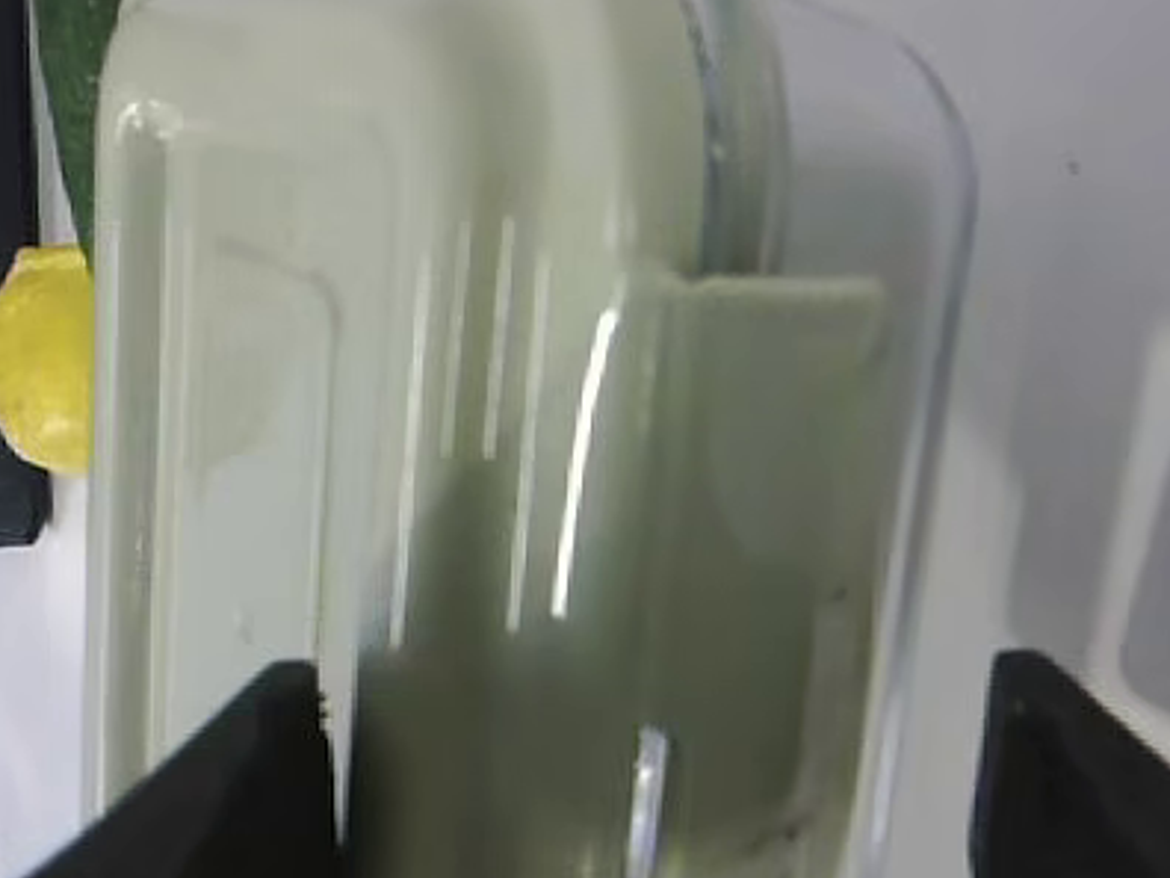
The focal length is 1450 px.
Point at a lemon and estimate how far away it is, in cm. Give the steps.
Location: (36, 323)
Edge pixels: (31, 459), (35, 249)
Size in the image = √((35 - 31)² + (459 - 249)²) = 210 px
Physical size ≈ 3.8 cm
Distance = focal length × physical size / size in the image = 1450 × 3.8 / 210 = 26.2 cm
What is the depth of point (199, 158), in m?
0.125
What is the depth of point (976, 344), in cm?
14.6
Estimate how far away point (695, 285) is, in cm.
9.2
